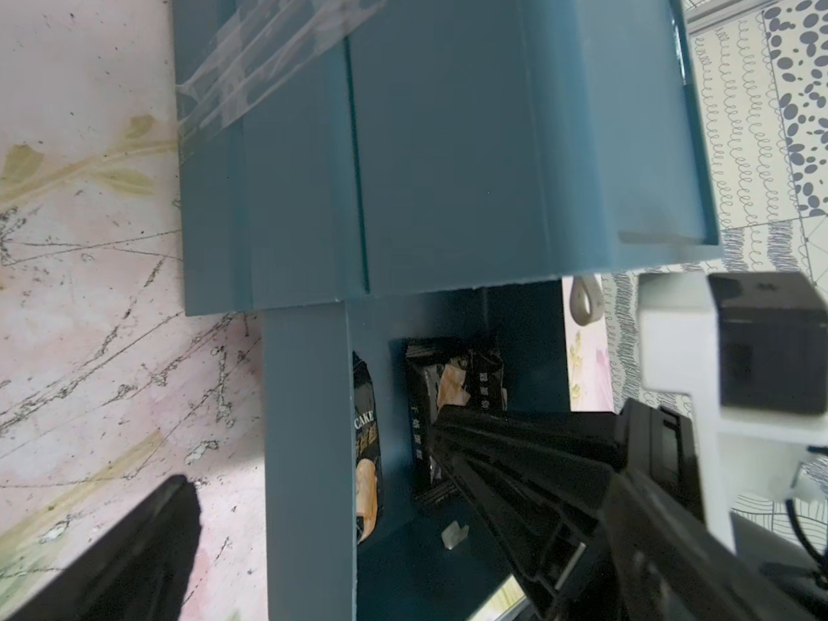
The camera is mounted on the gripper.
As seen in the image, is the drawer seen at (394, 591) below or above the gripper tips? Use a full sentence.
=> The drawer seen at (394, 591) appears below the gripper tips in the image.
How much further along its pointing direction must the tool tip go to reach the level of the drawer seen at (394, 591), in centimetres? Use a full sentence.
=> The approach depth from the fingertips to the drawer seen at (394, 591) is about 6.6 centimetres.
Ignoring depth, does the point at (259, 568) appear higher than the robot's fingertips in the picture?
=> No.
